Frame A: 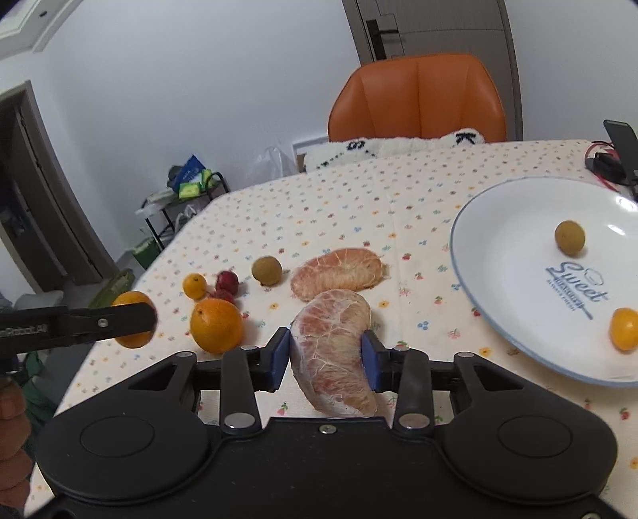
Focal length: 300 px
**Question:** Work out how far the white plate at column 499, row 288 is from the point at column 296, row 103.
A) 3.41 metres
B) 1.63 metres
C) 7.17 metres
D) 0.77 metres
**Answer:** B)

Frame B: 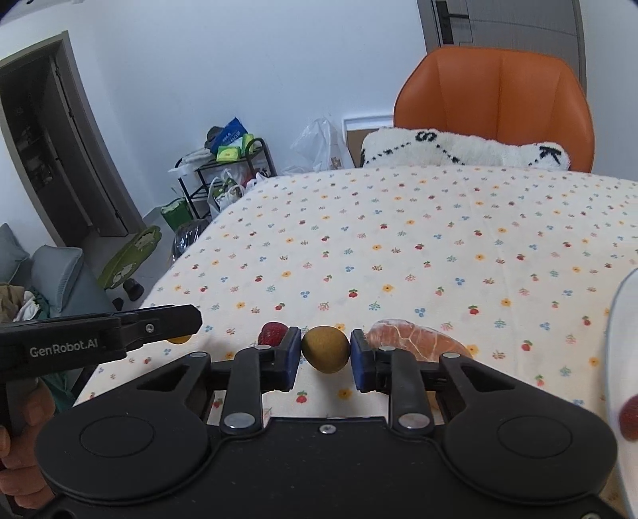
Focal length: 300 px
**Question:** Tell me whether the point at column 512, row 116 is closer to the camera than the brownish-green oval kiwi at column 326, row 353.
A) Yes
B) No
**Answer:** B)

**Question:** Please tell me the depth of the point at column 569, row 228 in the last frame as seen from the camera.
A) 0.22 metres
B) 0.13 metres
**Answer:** A)

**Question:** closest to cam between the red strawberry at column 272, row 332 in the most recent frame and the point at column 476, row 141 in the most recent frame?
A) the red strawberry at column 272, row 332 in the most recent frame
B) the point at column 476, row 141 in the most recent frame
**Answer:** A)

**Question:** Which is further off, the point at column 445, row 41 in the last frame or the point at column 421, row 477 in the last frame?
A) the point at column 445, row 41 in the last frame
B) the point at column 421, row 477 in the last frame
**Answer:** A)

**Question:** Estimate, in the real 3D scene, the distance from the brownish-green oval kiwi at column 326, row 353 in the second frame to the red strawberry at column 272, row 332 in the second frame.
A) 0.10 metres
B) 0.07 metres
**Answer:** B)

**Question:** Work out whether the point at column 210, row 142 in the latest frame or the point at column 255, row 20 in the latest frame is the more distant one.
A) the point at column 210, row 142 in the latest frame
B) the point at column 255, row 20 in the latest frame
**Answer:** A)

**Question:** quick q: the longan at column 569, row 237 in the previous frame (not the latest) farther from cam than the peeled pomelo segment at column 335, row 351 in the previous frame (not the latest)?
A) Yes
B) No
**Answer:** A)

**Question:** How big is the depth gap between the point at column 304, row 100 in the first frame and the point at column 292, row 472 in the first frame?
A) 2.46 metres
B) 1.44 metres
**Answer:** B)

